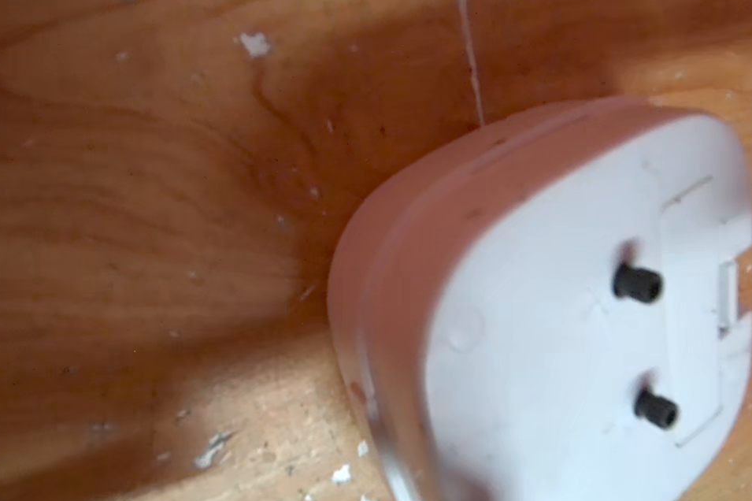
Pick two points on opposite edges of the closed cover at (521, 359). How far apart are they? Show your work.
Real size ≈ 9.2 cm
Endpoints: (371, 434), (750, 246)
Size in pixels = √((750 − 371)² + (434 − 246)²) = 423 px
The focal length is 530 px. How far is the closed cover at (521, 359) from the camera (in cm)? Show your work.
Depth = focal length × real size ÷ size in pixels = 530 × 9.2 ÷ 423 = 11.5 cm
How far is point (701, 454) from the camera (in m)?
0.129
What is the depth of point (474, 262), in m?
0.084
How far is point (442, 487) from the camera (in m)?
0.091
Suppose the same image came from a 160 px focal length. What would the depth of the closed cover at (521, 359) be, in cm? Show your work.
Depth = focal length × real size ÷ size in pixels = 160 × 9.2 ÷ 423 = 3.5 cm
